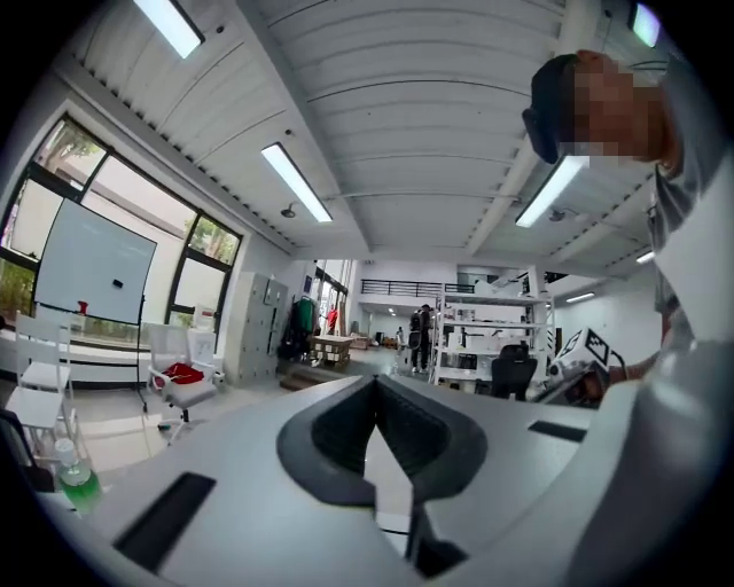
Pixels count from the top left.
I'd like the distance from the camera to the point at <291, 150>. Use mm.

Roughly 1420 mm.

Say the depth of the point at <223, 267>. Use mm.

About 2449 mm from the camera.

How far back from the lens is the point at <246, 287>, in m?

The camera is 2.423 m from the point at <246, 287>.

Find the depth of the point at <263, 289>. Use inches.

103.6 in, roughly.

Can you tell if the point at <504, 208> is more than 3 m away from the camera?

no

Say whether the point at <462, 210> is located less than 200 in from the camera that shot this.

yes

